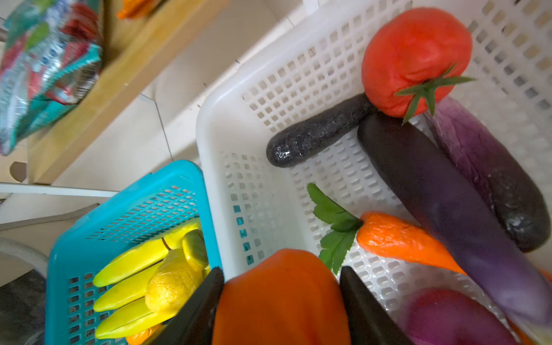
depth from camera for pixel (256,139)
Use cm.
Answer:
21.3
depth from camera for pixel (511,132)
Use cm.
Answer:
15.3
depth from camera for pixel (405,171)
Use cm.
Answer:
15.9
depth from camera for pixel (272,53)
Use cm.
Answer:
16.7
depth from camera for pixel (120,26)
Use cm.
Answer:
15.6
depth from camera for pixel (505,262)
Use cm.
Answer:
11.9
